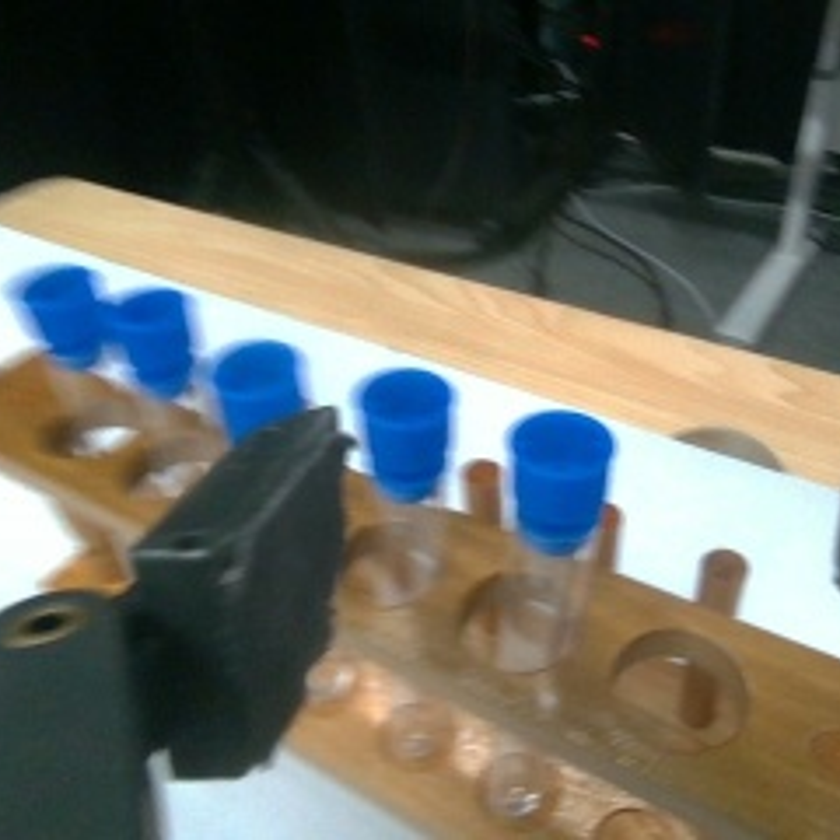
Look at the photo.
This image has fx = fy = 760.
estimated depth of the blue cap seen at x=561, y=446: 12 cm
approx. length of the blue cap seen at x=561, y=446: 2 cm
